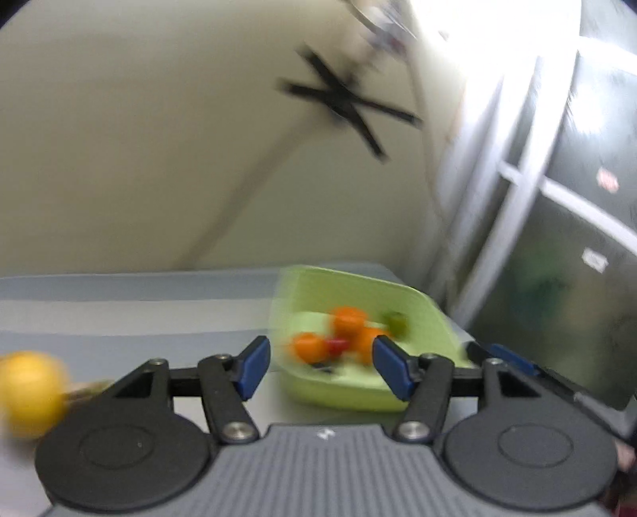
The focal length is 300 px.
1. How do the surface at (393, 81) and the surface at (411, 139) compare, which is closer to the camera?
(A) the surface at (393, 81)
(B) the surface at (411, 139)
A
2. From this vantage point, how far off is the surface at (546, 142)?
(A) 125.3in
(B) 13.2in
(C) 59.2in
(D) 28.0in
B
3. Need depth of the surface at (259, 443) from the camera.
(A) 1.4in
(B) 2.1in
B
4. Has the surface at (260, 32) got more than 18in of space between it and the camera?
(A) Yes
(B) No
B
5. What's the camera's distance to the surface at (310, 498)?
(A) 1.6in
(B) 2.5in
A
6. Tell me the distance between the surface at (393, 81) and the surface at (411, 139).
(A) 2.1in
(B) 4.3in
B
7. What distance is the surface at (219, 424) from the camera at?
(A) 1.3in
(B) 2.4in
B
8. Compute the norm of the vector from the surface at (546, 142) to the surface at (310, 498).
(A) 20.5in
(B) 44.8in
A
